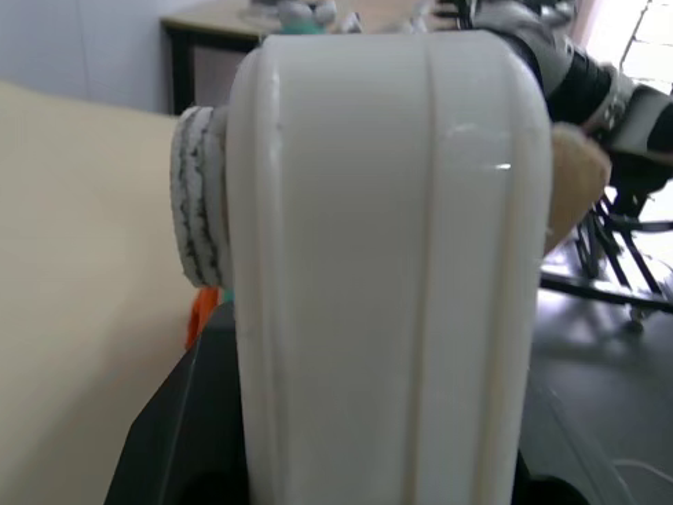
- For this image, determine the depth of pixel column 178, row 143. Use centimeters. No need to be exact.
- About 6 centimeters.
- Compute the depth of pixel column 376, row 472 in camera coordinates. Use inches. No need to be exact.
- About 2 inches.
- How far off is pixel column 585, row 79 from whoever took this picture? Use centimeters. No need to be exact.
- About 39 centimeters.
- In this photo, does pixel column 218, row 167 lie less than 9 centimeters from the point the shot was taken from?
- Yep.
